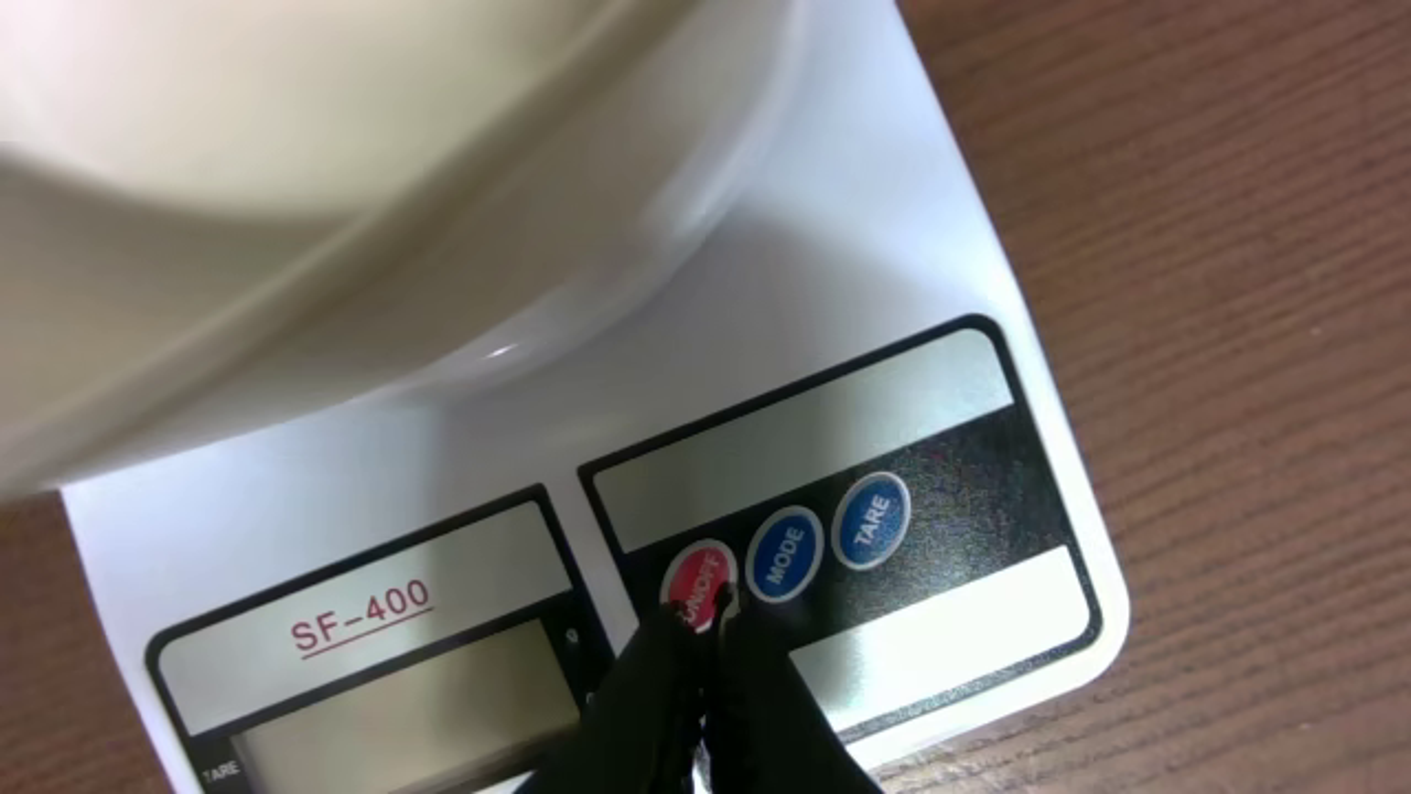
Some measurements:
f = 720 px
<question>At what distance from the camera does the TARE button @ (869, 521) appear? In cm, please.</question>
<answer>11.0</answer>
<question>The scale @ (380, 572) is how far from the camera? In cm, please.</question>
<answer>11.0</answer>
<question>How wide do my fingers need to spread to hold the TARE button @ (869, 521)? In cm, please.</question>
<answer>1.1</answer>
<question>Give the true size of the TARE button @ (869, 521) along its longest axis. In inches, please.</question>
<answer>0.6</answer>
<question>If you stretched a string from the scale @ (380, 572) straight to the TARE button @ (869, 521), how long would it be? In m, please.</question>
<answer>0.076</answer>
